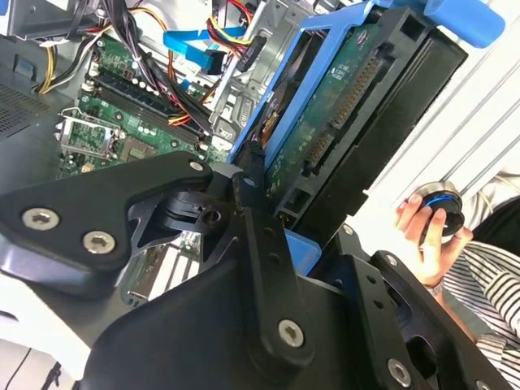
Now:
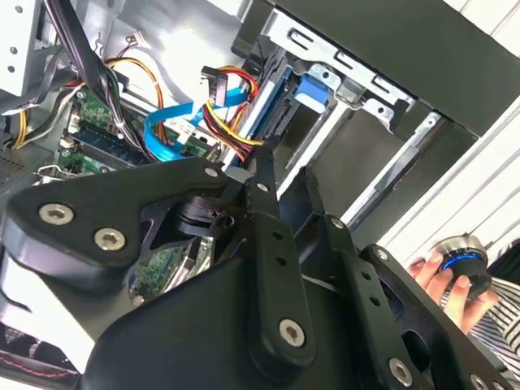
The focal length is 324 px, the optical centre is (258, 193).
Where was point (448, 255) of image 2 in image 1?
[427, 197]
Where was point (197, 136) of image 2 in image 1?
[202, 83]
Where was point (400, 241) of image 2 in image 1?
[383, 187]
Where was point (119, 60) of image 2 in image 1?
[135, 10]
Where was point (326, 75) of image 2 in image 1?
out of view
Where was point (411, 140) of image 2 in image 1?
hidden
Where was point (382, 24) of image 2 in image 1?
out of view
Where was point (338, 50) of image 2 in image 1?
out of view
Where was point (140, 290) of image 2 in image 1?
hidden
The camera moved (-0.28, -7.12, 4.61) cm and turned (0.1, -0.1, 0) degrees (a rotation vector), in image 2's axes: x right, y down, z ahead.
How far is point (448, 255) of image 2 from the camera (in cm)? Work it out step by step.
Match in image 1: (427, 197)
Lens distortion: small
Corrected for the turn = (427, 197) rotated by (-0.1, 0.1, 0) degrees = (428, 198)
Disparity in y = 198 − 255 = -57 px
Pixels from centre = 198 − 193 = 5 px
Depth = (focal length × move down − pixels from centre × move ahead) ÷ disparity = (324 × (-7.12) − 5 × 4.61) ÷ (-57) = (-2306.88 − 23.05) ÷ (-57) = -2329.93 ÷ (-57) = 40.9 cm
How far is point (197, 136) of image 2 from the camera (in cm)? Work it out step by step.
Match in image 1: (202, 83)
Lens distortion: small
Corrected for the turn = (202, 83) rotated by (-0.1, 0.1, 0) degrees = (203, 84)
Disparity in y = 84 − 136 = -52 px
Pixels from centre = 84 − 193 = -109 px
Depth = (focal length × move down − pixels from centre × move ahead) ÷ disparity = (324 × (-7.12) − (-109) × 4.61) ÷ (-52) = (-2306.88 − (-502.49)) ÷ (-52) = -1804.39 ÷ (-52) = 34.7 cm
